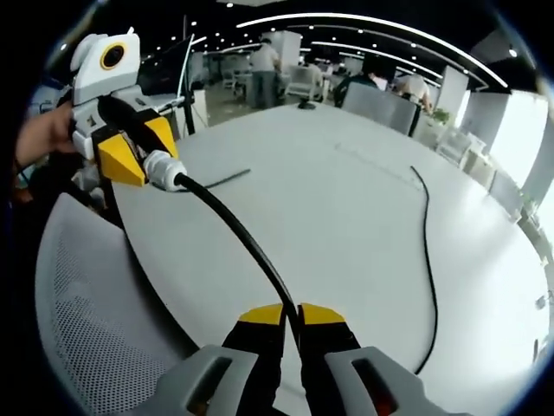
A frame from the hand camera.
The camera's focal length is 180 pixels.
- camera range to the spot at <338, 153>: 50.1 cm
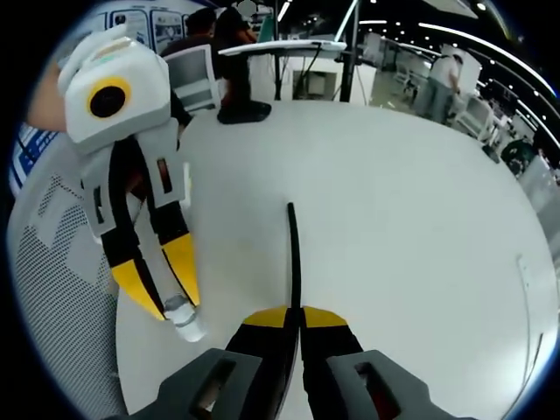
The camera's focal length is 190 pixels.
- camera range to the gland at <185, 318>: 9.4 cm
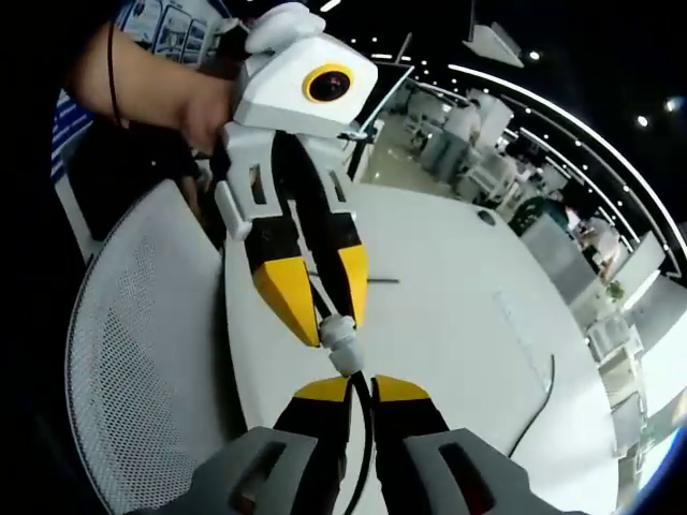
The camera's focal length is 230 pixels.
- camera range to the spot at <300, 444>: 4.8 cm
